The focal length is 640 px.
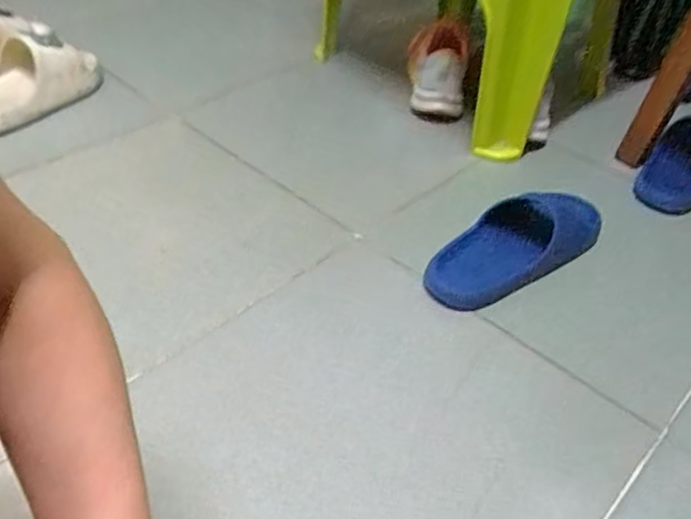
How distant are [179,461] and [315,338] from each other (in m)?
0.197

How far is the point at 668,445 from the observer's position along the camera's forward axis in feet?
2.012

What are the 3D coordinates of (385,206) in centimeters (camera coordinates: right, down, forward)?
(6.1, -8.0, 97.3)

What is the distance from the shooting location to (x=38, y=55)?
975 mm

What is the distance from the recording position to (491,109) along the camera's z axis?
1.119m

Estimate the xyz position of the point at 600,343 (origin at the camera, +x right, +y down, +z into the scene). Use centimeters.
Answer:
(28.1, 9.2, 70.7)

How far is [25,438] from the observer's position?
290 mm

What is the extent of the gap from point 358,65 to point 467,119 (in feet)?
0.810

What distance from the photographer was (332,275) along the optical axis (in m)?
0.770

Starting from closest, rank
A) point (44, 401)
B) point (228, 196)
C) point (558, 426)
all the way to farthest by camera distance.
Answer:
point (44, 401) → point (558, 426) → point (228, 196)

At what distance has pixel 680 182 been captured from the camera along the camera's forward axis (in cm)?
96.7

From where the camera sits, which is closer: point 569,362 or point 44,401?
point 44,401

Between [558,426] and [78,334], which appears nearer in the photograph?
[78,334]

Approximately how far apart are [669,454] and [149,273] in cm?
59.4

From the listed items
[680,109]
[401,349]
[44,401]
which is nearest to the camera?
[44,401]

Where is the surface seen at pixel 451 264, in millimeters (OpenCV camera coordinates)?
(128, 5, 776)

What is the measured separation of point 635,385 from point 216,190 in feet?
1.943

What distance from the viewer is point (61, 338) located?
0.988 ft

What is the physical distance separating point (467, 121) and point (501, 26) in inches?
6.60

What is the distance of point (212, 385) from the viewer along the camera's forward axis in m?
0.641

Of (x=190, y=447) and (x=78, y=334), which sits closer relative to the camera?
(x=78, y=334)

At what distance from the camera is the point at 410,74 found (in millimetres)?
1104

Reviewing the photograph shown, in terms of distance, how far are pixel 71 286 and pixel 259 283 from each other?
0.450m
